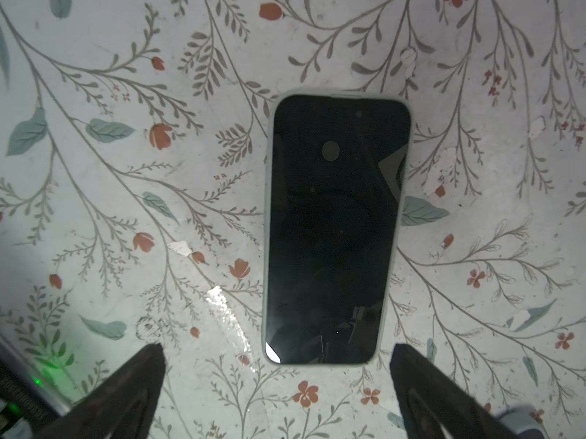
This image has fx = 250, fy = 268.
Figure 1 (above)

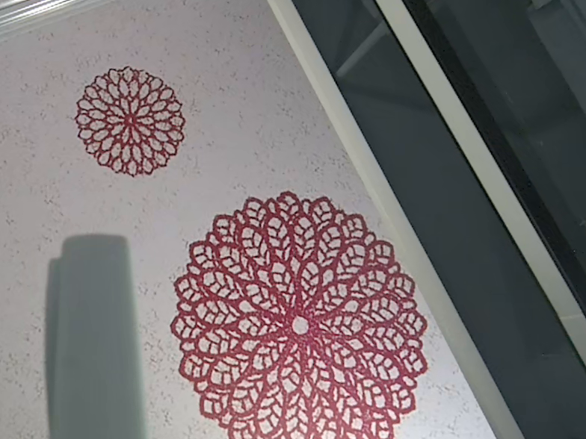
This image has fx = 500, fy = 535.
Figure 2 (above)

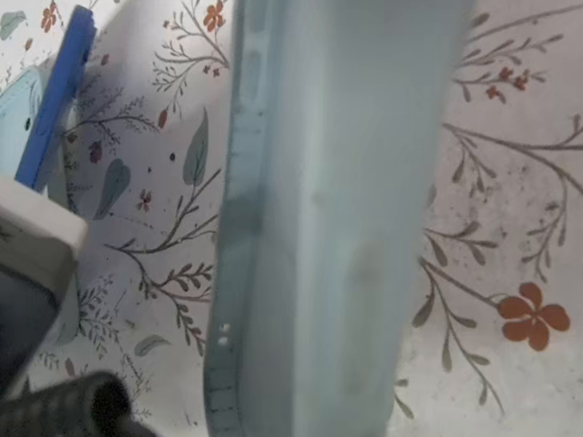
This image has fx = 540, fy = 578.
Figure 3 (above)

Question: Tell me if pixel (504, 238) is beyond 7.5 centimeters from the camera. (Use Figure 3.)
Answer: yes

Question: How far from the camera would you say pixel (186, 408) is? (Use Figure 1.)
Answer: It's roughly 16.3 centimeters from the lens.

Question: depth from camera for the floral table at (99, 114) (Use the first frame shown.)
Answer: Looks like 12.1 centimeters.

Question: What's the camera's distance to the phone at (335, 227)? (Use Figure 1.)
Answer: The phone at (335, 227) sits about 14.5 centimeters away.

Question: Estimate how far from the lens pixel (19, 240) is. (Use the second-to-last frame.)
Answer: Roughly 64.0 centimeters from the viewpoint.

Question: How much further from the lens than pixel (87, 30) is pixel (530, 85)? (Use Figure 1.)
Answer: It's 2.5 centimeters farther away.

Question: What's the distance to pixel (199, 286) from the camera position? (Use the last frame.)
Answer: 23.7 centimeters.

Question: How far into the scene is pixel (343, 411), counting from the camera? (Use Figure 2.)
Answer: The depth is 80.1 centimeters.

